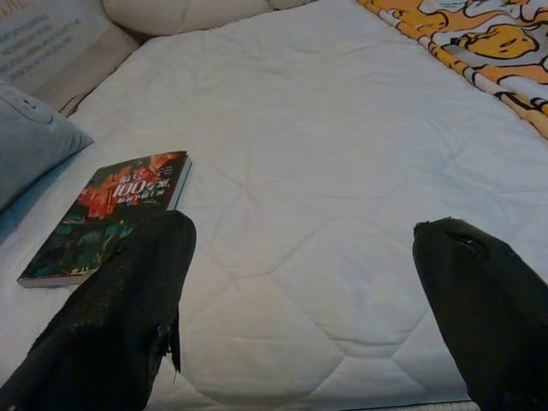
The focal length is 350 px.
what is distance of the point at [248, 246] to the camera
35.8 centimetres
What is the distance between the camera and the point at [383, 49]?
68.5 centimetres
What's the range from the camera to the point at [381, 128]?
47.4 centimetres
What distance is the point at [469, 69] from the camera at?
53.6 centimetres
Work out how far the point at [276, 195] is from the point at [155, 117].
36.7 centimetres
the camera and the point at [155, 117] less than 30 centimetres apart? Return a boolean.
False
